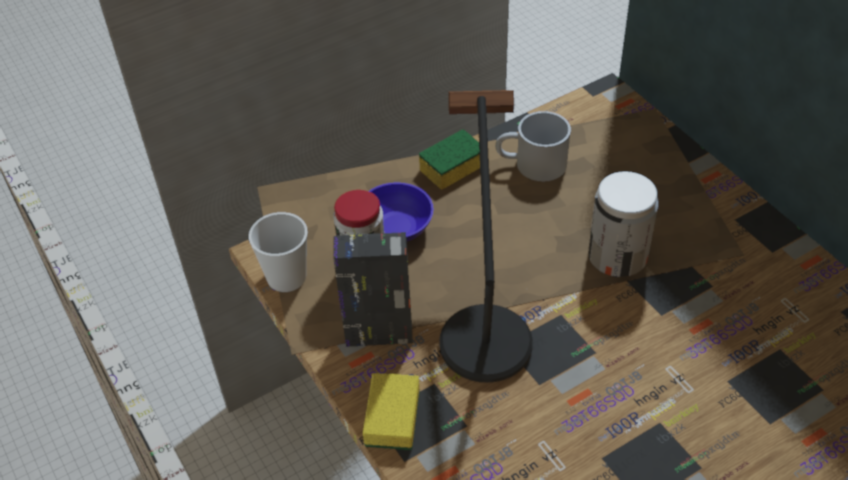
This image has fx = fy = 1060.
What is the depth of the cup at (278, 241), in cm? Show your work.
Physical size ≈ 11.4 cm
Endpoints: (278, 213), (278, 290)
Size in the image = 290 - 213 = 77 px
Depth = focal length * physical size / size in the image = 1060 * 11.4 / 77 = 156.9 cm
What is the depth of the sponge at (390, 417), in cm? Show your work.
Physical size ≈ 10.2 cm
Endpoints: (387, 447), (395, 374)
Size in the image = sqrt((395 - 387)^2 + (447 - 374)^2) = 73 px
Depth = focal length * physical size / size in the image = 1060 * 10.2 / 73 = 148.1 cm
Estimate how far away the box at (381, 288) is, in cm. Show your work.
Physical size ≈ 9.5 cm
Endpoints: (338, 291), (409, 287)
Size in the image = sqrt((409 - 338)^2 + (291 - 287)^2) = 71 px
Depth = focal length * physical size / size in the image = 1060 * 9.5 / 71 = 141.8 cm
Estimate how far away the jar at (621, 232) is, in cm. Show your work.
Physical size ≈ 15.6 cm
Endpoints: (614, 275), (631, 173)
Size in the image = sqrt((631 - 614)^2 + (275 - 173)^2) = 103 px
Depth = focal length * physical size / size in the image = 1060 * 15.6 / 103 = 160.5 cm
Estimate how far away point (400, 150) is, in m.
2.23
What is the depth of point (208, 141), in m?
1.93
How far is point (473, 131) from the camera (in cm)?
232.8
